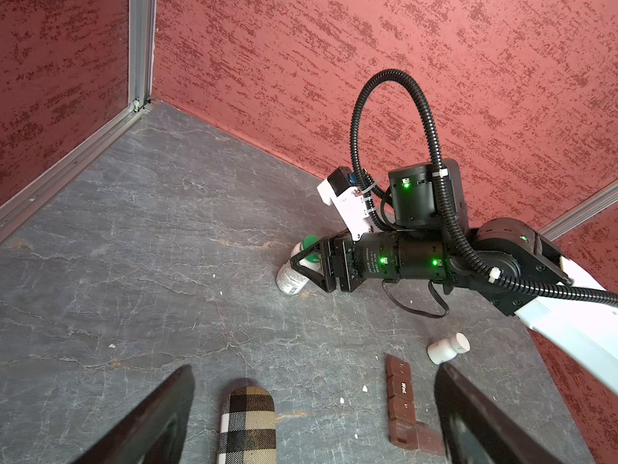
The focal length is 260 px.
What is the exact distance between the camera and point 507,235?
0.781 feet

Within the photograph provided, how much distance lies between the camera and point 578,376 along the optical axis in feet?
2.182

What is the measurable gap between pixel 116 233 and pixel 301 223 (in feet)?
1.066

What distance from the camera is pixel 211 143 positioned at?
1.956 feet

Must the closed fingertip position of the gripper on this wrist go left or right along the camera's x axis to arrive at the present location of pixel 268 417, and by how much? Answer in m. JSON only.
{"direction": "left", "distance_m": 0.047}

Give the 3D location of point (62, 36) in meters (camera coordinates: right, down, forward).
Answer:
(-0.348, -0.258, 0.374)

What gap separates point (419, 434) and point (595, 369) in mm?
254

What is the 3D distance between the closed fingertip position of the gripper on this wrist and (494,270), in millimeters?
208

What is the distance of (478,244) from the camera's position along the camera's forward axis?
0.247m

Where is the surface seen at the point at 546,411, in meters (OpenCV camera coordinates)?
(0.535, 0.378, 0.578)

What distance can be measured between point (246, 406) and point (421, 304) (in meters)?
0.451

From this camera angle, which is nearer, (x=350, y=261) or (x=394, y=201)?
(x=394, y=201)

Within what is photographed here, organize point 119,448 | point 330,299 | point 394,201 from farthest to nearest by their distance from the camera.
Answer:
1. point 330,299
2. point 394,201
3. point 119,448

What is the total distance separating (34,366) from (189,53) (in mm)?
567

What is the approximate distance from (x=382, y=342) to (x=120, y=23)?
732mm

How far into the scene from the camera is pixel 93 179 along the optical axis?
0.413m

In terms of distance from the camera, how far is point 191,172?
0.516 meters

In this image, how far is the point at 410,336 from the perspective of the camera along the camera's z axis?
525 millimetres

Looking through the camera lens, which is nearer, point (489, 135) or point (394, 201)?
point (394, 201)

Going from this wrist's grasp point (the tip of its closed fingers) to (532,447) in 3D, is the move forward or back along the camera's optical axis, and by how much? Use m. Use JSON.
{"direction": "back", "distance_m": 0.034}

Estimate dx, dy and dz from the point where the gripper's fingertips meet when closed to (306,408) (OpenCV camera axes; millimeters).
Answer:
(-4, 175, 265)

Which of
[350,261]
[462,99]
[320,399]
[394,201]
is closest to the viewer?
[394,201]

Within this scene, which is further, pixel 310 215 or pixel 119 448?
pixel 310 215

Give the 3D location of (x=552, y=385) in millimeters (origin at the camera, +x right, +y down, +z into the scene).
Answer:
(617, 361, 648)

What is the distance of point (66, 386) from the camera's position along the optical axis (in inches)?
10.59

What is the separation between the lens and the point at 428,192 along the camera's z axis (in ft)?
0.866

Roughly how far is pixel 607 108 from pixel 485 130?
252 millimetres
